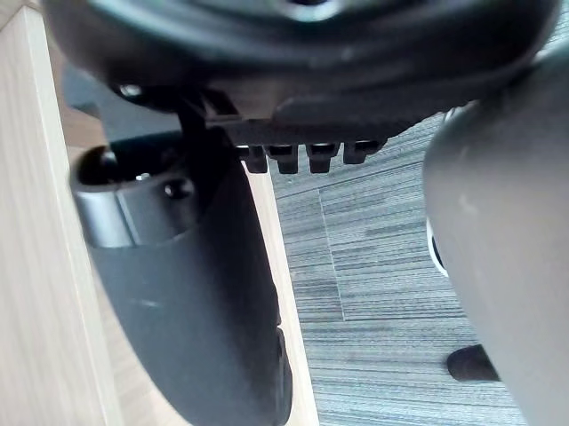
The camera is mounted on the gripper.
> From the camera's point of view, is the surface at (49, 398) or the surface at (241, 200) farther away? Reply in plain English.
Between the surface at (241, 200) and the surface at (49, 398), the object deeper in the scene is the surface at (49, 398).
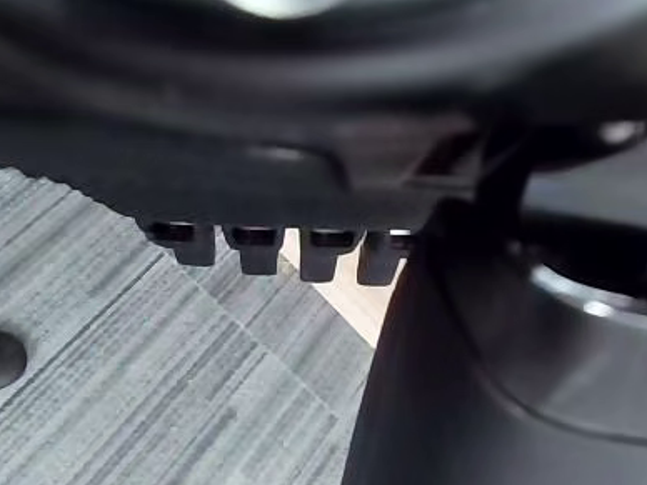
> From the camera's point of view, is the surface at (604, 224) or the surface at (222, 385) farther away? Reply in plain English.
Between the surface at (222, 385) and the surface at (604, 224), the object deeper in the scene is the surface at (222, 385).
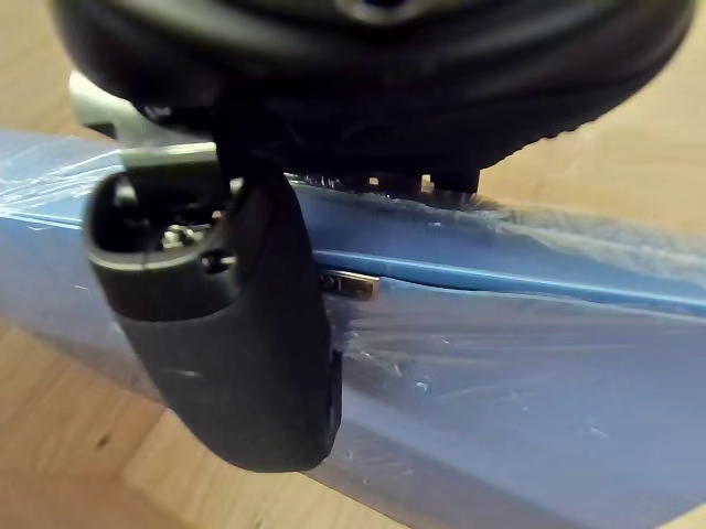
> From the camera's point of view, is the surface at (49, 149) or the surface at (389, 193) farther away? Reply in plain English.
Between the surface at (389, 193) and the surface at (49, 149), the object deeper in the scene is the surface at (49, 149).
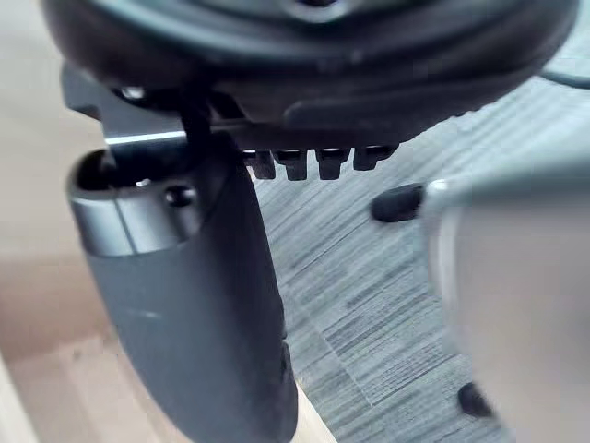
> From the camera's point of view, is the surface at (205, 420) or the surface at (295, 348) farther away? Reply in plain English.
Between the surface at (295, 348) and the surface at (205, 420), the object deeper in the scene is the surface at (295, 348).
